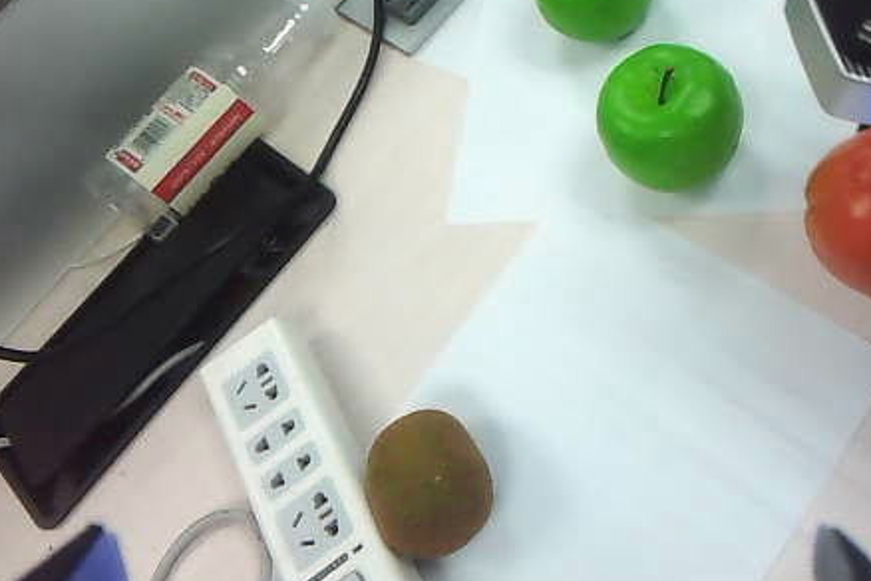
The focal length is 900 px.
From the camera's perspective, should a hand pushing the kiwi at column 426, row 484 sideways away from the gripper start on its right or left side?
Answer:
right
Would a leftward sideways sweep of the gripper, in the camera's view, be the direction that could clip the kiwi at column 426, row 484?
Answer:
yes
